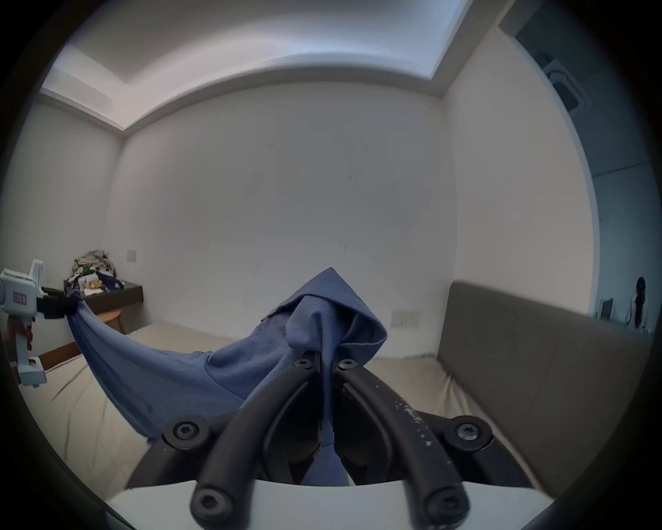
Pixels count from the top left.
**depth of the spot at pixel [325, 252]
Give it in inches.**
I'd estimate 40.8 inches.

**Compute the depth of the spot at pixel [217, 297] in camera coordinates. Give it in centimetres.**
About 108.1 centimetres from the camera.

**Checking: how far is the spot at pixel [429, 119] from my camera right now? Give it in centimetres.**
Roughly 95.3 centimetres.

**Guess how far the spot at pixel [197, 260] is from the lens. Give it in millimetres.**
1075 millimetres.

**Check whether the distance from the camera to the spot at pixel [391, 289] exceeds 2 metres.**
No

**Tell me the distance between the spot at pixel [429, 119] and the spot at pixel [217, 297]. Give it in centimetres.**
Looks like 179.6 centimetres.

